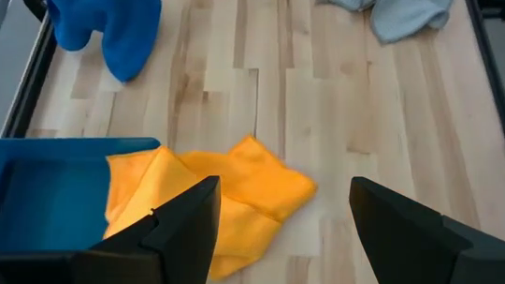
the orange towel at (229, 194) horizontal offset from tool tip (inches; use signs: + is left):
+1.9
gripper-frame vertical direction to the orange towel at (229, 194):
down
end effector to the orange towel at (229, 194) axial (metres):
0.250
